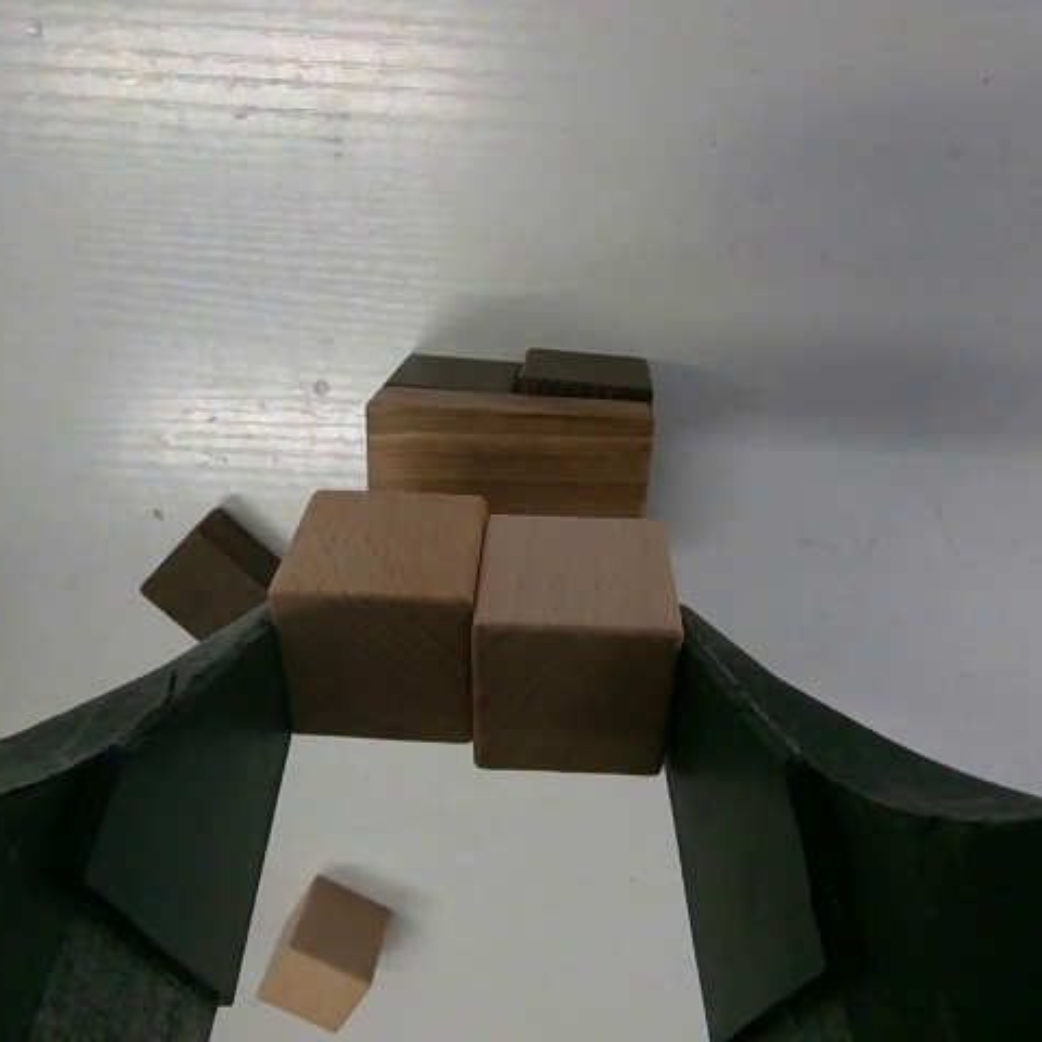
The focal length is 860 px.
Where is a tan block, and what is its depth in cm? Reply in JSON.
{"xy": [320, 975], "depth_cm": 26.9}
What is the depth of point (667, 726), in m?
0.13
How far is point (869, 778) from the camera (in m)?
0.07
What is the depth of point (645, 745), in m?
0.13
